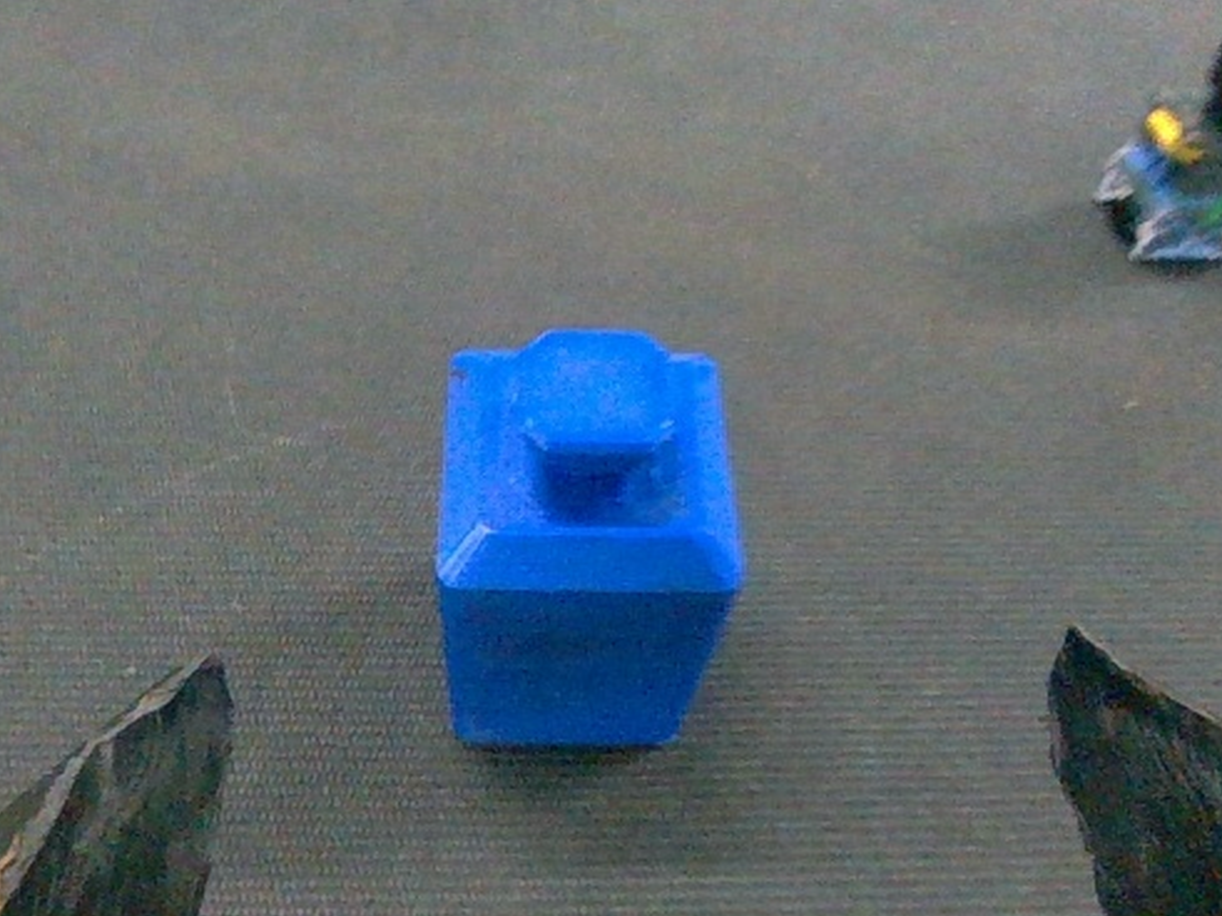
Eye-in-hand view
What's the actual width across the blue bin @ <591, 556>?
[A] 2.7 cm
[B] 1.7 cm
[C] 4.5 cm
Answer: [C] 4.5 cm
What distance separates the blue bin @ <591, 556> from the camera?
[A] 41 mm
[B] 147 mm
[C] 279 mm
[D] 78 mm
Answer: [B] 147 mm
